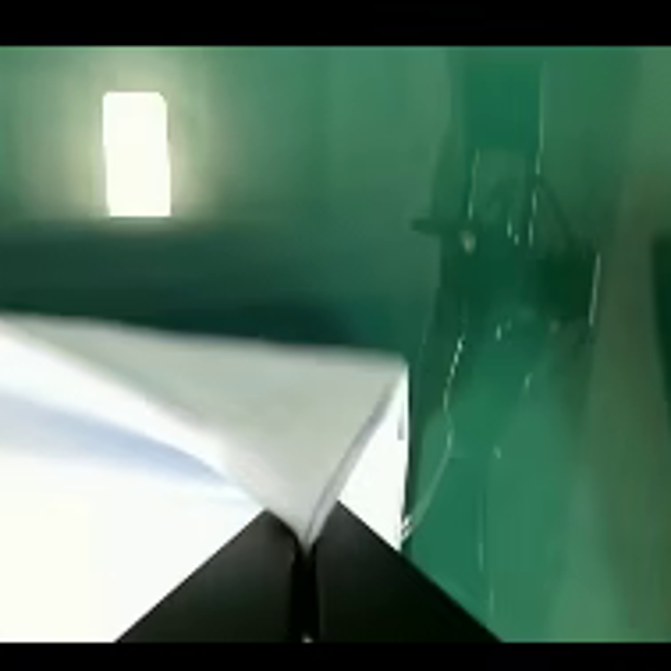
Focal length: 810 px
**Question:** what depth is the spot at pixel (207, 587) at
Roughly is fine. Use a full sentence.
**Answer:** The camera is separated from the spot at pixel (207, 587) by 5 inches.

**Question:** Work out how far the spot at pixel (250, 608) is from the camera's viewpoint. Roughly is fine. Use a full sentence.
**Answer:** From where the picture was taken, the spot at pixel (250, 608) is about 4 inches away.

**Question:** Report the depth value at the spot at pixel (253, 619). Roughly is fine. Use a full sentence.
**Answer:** The spot at pixel (253, 619) sits 4 inches from the camera.

